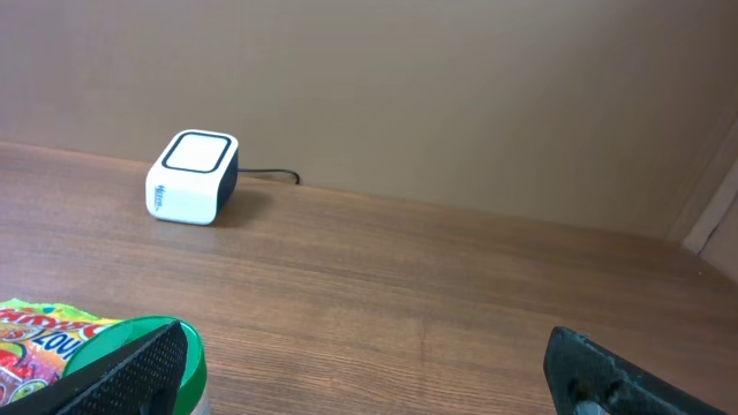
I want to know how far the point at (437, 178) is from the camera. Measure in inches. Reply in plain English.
From the viewpoint of this photo, the point at (437, 178) is 24.6in away.
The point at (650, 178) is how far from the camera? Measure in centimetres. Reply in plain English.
The distance between the lens and the point at (650, 178) is 60.8cm.
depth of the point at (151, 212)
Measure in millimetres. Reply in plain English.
The point at (151, 212) lies at roughly 471mm from the camera.
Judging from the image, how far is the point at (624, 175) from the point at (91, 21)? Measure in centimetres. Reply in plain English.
In the real scene, the point at (624, 175) and the point at (91, 21) are separated by 85.8cm, point to point.
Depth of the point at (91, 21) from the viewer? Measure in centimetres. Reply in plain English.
The point at (91, 21) appears at a camera distance of 54.3cm.
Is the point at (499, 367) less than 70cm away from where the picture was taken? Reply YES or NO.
YES.
